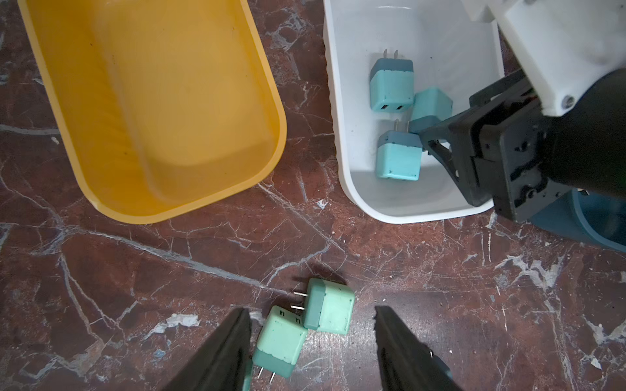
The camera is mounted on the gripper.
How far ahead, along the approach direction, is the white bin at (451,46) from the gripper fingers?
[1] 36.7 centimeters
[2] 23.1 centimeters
2

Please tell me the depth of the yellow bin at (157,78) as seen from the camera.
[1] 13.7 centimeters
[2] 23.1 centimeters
2

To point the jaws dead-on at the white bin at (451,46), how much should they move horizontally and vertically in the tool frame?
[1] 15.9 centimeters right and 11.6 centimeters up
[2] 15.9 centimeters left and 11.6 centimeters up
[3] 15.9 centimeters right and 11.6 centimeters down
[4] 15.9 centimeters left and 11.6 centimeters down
1

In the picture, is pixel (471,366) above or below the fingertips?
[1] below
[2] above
1

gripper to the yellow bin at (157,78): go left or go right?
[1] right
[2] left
2

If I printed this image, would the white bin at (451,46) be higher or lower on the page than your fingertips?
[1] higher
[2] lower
1

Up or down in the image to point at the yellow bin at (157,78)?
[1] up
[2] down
1

